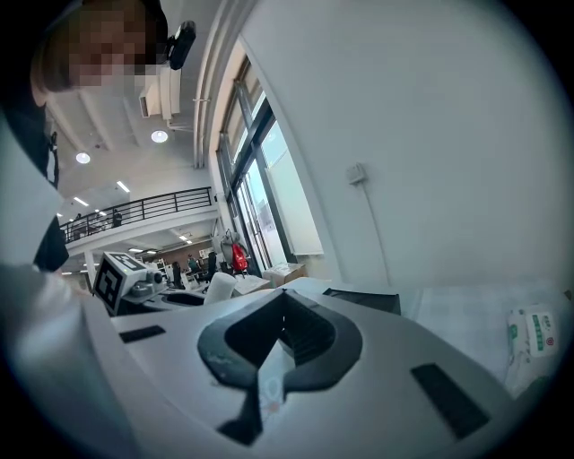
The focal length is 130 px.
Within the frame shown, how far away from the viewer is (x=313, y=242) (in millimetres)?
1460

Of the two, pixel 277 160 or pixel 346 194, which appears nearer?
pixel 346 194

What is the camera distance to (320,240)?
87.1 centimetres

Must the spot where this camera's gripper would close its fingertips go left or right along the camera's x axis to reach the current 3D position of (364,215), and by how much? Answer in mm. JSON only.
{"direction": "right", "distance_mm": 394}

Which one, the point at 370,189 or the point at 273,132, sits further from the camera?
the point at 273,132

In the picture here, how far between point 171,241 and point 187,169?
302.2cm

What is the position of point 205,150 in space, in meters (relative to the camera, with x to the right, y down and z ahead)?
(-2.974, -2.798, 4.180)

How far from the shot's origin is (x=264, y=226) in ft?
7.505

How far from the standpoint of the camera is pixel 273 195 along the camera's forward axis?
6.046 feet

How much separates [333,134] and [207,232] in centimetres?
574.7

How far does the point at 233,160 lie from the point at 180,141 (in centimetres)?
348.0

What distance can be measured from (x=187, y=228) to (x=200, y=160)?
2.691 meters

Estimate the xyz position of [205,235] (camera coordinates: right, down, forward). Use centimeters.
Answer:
(-335.2, 39.2, 513.7)

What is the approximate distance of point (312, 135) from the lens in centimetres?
74.0

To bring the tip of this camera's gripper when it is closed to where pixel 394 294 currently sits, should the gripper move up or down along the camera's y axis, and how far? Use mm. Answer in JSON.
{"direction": "down", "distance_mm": 136}

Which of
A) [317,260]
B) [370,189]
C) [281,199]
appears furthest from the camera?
[281,199]

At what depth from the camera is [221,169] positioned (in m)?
4.019

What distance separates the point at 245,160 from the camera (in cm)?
227.3

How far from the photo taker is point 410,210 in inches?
17.30

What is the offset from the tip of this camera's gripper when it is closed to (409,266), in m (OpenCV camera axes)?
(0.558, 0.130, 0.364)

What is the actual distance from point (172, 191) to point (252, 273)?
412.3 cm

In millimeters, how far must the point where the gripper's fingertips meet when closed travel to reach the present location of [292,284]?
778

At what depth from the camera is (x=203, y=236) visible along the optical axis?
5091mm

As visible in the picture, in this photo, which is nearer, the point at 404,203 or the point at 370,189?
the point at 404,203

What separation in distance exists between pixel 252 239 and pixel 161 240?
15.423 ft

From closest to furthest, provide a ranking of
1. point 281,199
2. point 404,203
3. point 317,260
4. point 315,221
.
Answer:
point 404,203, point 315,221, point 317,260, point 281,199

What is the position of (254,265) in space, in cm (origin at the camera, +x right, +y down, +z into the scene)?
(-76.3, 94.4, 308.2)
